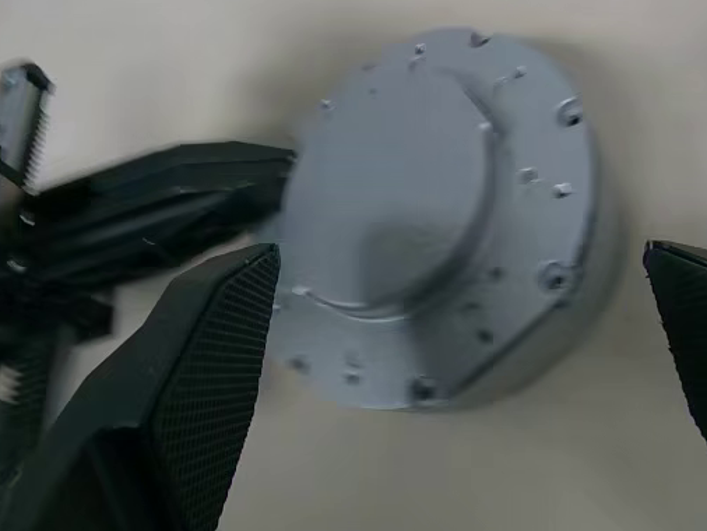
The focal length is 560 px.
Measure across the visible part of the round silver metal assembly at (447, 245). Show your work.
Physical size ~ 8.8 cm
Edges: (434, 407), (465, 30)
Size in pixels = sqrt((465 - 434)**2 + (407 - 30)**2) = 378 px
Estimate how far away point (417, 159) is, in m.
0.124
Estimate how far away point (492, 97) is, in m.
0.126
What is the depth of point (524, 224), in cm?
11.1
